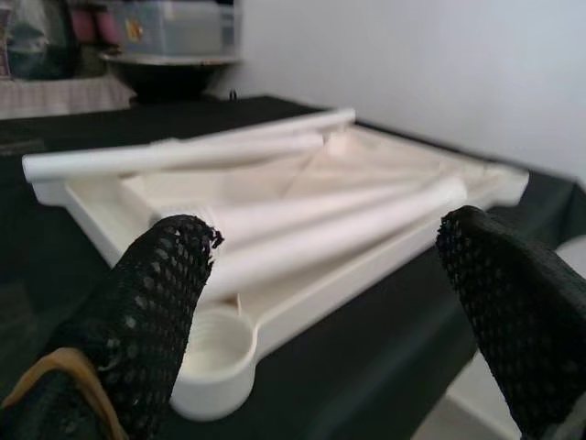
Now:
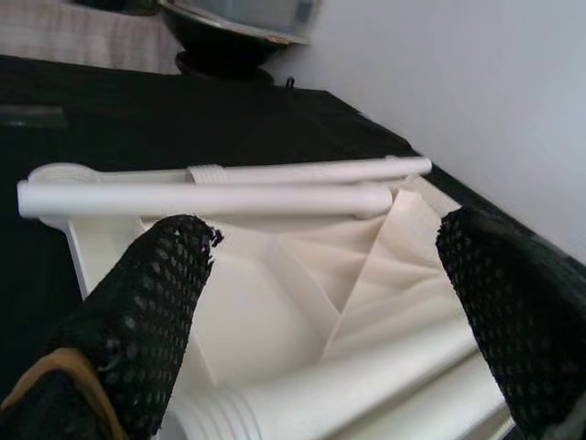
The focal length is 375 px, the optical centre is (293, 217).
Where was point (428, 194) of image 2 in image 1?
[358, 135]
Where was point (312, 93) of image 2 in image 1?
[254, 98]
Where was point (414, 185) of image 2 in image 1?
[345, 132]
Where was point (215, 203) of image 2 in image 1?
[175, 156]
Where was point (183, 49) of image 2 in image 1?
[134, 94]
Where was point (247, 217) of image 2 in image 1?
[204, 165]
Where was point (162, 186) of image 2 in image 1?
[131, 148]
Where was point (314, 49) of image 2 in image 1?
[248, 65]
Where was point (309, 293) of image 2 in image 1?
[260, 197]
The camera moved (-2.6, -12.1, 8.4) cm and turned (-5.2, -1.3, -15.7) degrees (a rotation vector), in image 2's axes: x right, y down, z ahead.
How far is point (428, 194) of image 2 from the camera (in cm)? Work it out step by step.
Match in image 1: (358, 135)
Lens distortion: small
Corrected for the turn = (358, 135) rotated by (5.2, 1.3, 15.7) degrees = (393, 121)
Parallax in y = 121 - 194 = -73 px
Pixels from centre = 121 - 217 = -96 px
Depth = (focal length * move down - pixels from centre * move ahead) / parallax = (375 * (-12.1) - (-96) * 8.4) / (-73) = (-4537.5 - (-806.4)) / (-73) = -3731.1 / (-73) = 51.1 cm
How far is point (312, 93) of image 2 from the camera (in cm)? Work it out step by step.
Match in image 1: (254, 98)
Lens distortion: small
Corrected for the turn = (254, 98) rotated by (5.2, 1.3, 15.7) degrees = (301, 55)
Parallax in y = 55 - 93 = -38 px
Pixels from centre = 55 - 217 = -162 px
Depth = (focal length * move down - pixels from centre * move ahead) / parallax = (375 * (-12.1) - (-162) * 8.4) / (-38) = (-4537.5 - (-1360.8)) / (-38) = -3176.7 / (-38) = 83.6 cm
